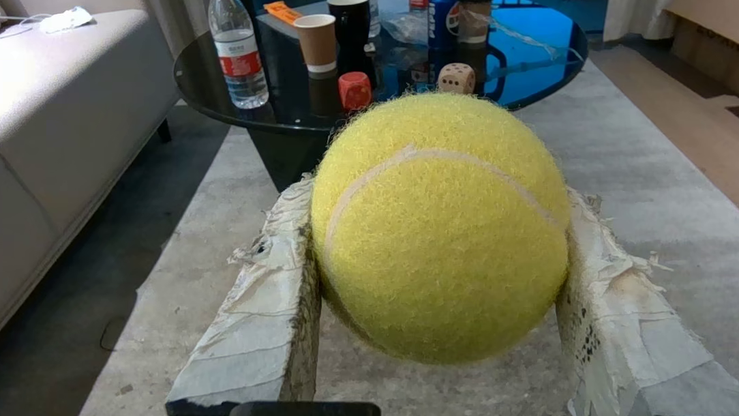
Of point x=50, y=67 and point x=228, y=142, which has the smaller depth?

Point x=50, y=67.

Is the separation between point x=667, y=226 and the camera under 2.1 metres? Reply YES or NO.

YES.

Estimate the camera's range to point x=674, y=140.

1.38 metres.

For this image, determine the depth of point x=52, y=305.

1.07 metres.

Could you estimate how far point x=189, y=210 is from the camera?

1.31 metres.

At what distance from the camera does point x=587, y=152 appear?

1.36 metres.

